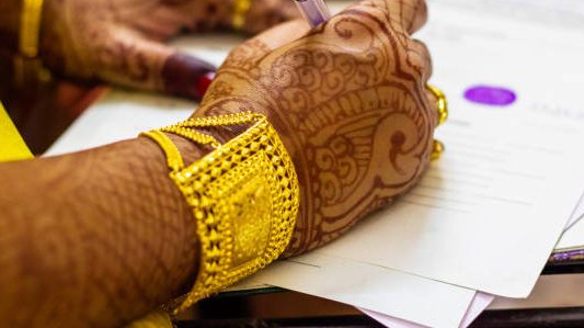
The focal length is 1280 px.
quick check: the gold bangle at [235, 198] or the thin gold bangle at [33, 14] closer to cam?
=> the gold bangle
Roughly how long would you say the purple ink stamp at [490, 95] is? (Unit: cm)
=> 2.2 centimeters
